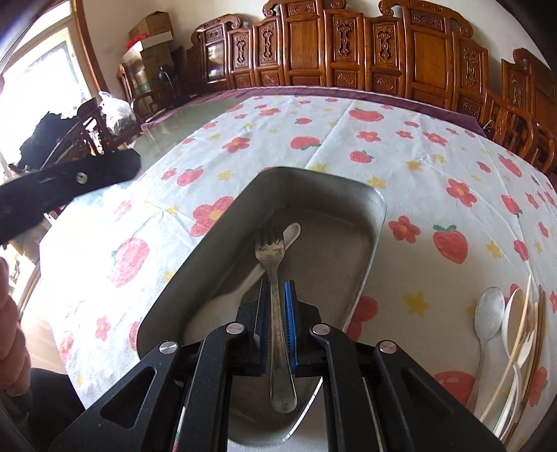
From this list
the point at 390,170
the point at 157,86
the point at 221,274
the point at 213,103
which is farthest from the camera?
the point at 157,86

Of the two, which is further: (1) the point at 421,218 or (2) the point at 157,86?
(2) the point at 157,86

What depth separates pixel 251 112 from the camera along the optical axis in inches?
19.12

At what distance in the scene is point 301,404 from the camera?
12.0cm

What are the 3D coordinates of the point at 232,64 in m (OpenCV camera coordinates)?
(-0.318, -1.205, 1.138)

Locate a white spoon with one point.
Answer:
(243, 288)

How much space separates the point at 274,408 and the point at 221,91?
66.85 inches

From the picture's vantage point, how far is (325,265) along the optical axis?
0.623ft

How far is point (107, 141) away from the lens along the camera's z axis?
1045mm

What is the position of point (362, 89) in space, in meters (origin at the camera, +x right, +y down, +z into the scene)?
(0.461, -0.786, 0.897)

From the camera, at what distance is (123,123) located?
3.897 feet

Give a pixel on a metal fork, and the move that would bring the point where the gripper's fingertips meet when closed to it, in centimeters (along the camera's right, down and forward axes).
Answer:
(272, 257), offset (-0.5, -1.7, 5.9)

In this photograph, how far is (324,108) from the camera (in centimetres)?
44.0

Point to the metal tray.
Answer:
(377, 208)

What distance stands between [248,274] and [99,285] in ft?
0.740

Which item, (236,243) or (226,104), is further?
(226,104)

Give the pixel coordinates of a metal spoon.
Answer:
(489, 314)

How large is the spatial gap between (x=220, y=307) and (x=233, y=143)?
1.038 ft

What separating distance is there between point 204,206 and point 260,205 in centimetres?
9.9

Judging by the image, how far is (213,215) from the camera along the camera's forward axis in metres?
0.259

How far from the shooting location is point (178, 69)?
129.0 centimetres

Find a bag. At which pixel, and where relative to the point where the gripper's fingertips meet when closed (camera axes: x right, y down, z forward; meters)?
[116, 111], offset (-1.306, -1.039, 1.021)
